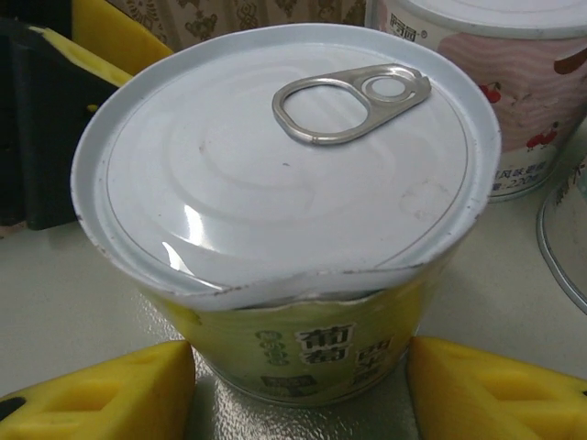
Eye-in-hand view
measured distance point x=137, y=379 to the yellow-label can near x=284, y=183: 4.8 cm
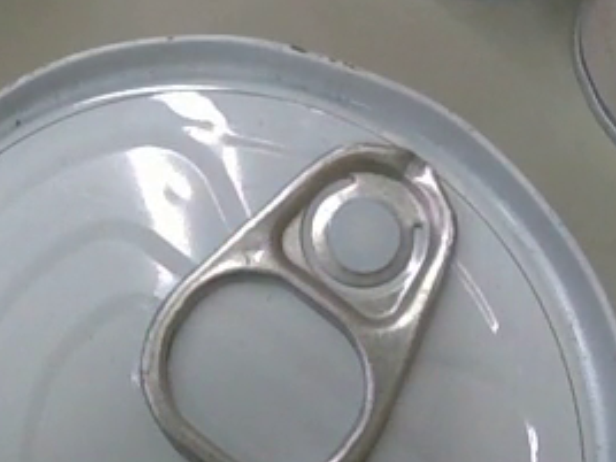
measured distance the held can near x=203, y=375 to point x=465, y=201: 2.9 cm
